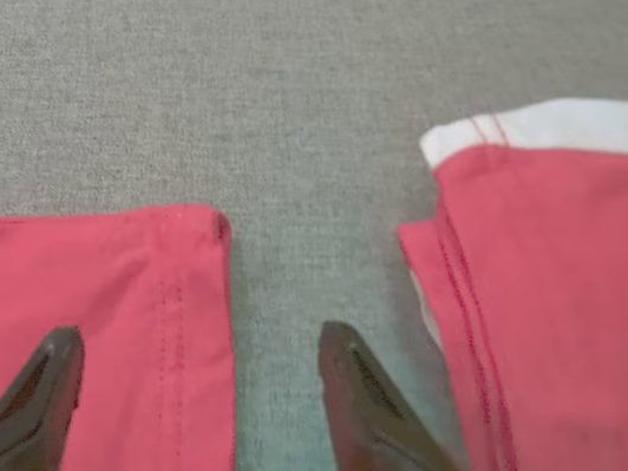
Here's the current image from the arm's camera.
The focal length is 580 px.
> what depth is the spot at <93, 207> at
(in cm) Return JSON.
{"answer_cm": 15.2}
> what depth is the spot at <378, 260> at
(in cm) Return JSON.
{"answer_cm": 15.8}
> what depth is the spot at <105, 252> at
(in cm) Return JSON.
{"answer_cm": 14.1}
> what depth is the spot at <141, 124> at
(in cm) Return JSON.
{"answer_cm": 16.8}
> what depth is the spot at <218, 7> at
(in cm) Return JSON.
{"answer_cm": 20.0}
